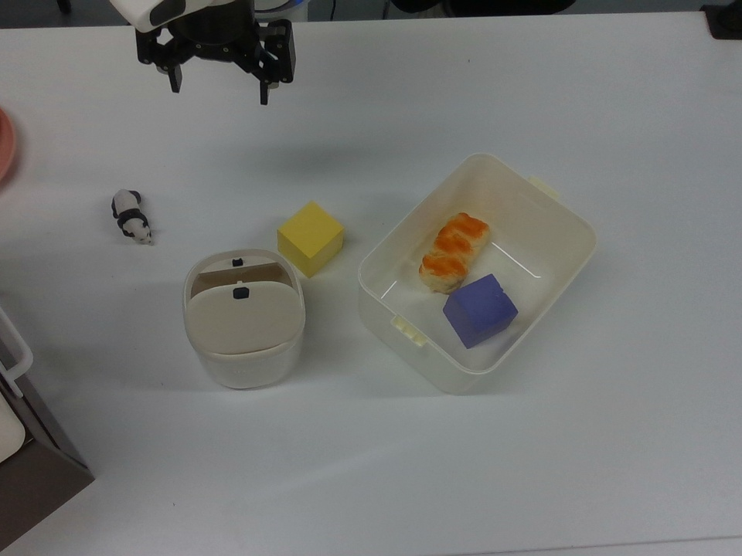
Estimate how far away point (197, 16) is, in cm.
57.4
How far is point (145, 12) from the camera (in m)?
0.521
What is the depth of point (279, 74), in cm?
67.1
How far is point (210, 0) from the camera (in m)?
0.548
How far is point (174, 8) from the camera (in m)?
0.536
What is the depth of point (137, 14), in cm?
51.9
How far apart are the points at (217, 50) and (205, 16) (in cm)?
7.7
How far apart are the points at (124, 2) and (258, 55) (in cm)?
17.3
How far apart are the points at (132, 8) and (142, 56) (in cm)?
15.6
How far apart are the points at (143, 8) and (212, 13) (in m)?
0.070
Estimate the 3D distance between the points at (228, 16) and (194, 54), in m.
0.082
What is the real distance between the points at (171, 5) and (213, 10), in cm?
4.5
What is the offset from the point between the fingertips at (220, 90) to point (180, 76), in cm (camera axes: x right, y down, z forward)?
-4.1, -1.3, -0.6
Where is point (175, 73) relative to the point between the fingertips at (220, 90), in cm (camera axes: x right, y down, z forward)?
-4.2, -1.0, -2.8
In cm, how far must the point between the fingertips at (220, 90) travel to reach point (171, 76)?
5.4
